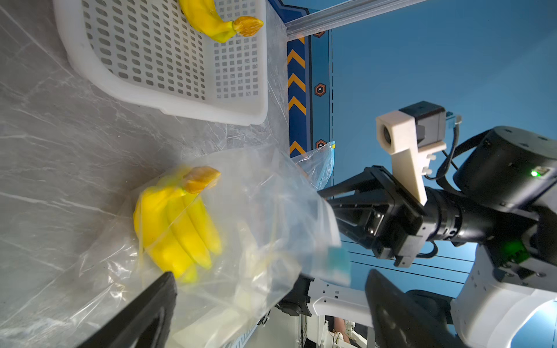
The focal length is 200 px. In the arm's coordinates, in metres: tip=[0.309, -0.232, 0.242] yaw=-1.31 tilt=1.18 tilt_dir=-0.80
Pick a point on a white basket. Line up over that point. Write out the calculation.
White basket: pixel (134, 46)
Going straight down, the gripper lands at: (65, 226)
Error right in the picture ≈ 0.059 m
Error up in the picture ≈ 0.197 m
Picture right, in the arm's axes = (cos(yaw), sin(yaw)) = (cos(-1.31), sin(-1.31)) = (0.258, -0.966)
Picture up, in the arm's axes = (-sin(yaw), cos(yaw)) = (0.966, 0.258)
Move = error right × picture right + error up × picture up = 0.059 × (0.258, -0.966) + 0.197 × (0.966, 0.258) = (0.206, -0.006) m
Goal = tip + move = (0.309, -0.232) + (0.206, -0.006) = (0.515, -0.238) m
Distance to move = √(0.206² + (-0.006)²) = 0.206 m
Lined up before moving (within 0.02 m)? 0.206 ≥ 0.02, so no
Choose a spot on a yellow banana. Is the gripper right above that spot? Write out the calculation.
Yellow banana: pixel (198, 17)
Going straight down, the gripper lands at: (65, 226)
Error right in the picture ≈ 0.129 m
Error up in the picture ≈ 0.265 m
Picture right, in the arm's axes = (cos(yaw), sin(yaw)) = (cos(-1.31), sin(-1.31)) = (0.258, -0.966)
Picture up, in the arm's axes = (-sin(yaw), cos(yaw)) = (0.966, 0.258)
Move = error right × picture right + error up × picture up = 0.129 × (0.258, -0.966) + 0.265 × (0.966, 0.258) = (0.289, -0.056) m
Goal = tip + move = (0.309, -0.232) + (0.289, -0.056) = (0.598, -0.288) m
Distance to move = √(0.289² + (-0.056)²) = 0.294 m
Lined up (within 0.02 m)? 0.294 ≥ 0.02, so no
